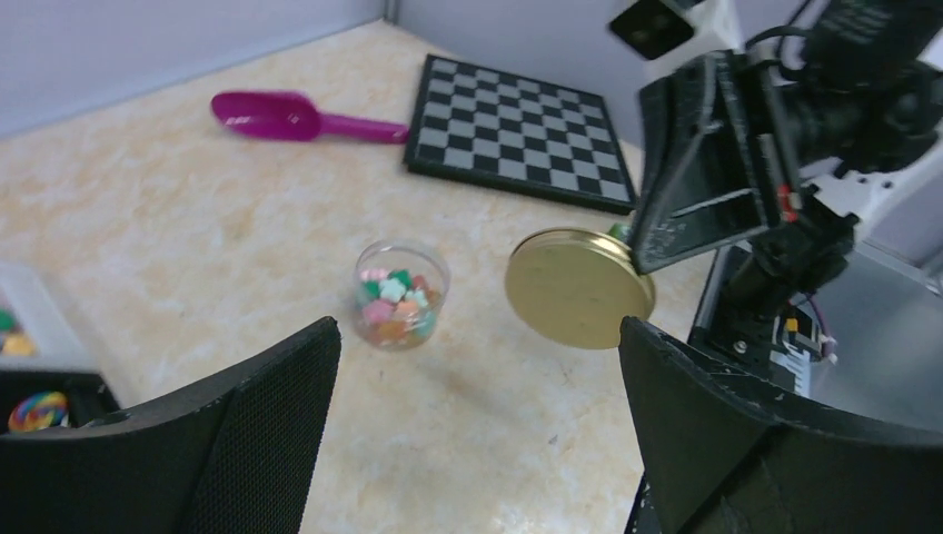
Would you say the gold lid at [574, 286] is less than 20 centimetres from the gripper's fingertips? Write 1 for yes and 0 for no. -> 1
